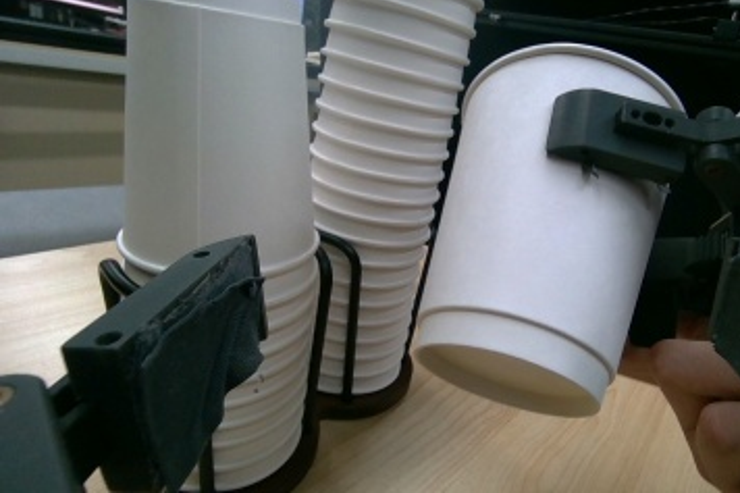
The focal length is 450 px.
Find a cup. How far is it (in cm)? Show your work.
Pixel: (545, 231)
Opposite edges: (446, 204), (650, 247)
Span in pixels = √((650 - 446)² + (247 - 204)²) = 208 px
True span ≈ 6.5 cm
Depth = focal length · true span / span in pixels = 450 · 6.5 / 208 = 14.1 cm
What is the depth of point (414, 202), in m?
0.272
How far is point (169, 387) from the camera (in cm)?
6.5
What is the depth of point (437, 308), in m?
0.135
